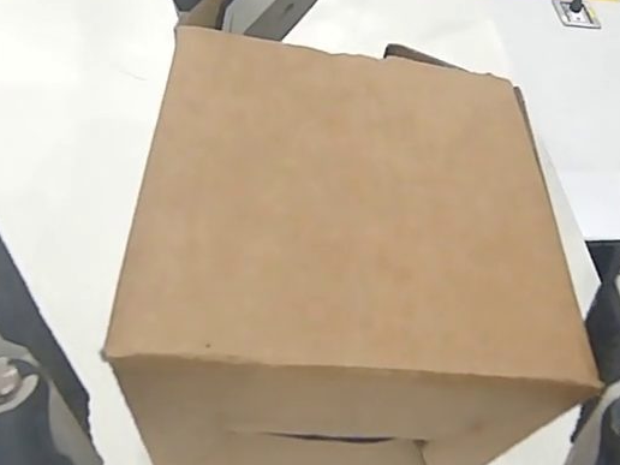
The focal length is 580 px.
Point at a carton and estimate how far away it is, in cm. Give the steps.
Pixel: (349, 219)
Edges: (126, 250), (580, 310)
Size in the image = sqrt((580 - 126)^2 + (310 - 250)^2) = 458 px
True size ≈ 7.4 cm
Distance from the camera = focal length * true size / size in the image = 580 * 7.4 / 458 = 9.4 cm
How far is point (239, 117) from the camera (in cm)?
10.9
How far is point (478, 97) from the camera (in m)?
0.121
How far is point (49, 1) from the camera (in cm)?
42.7
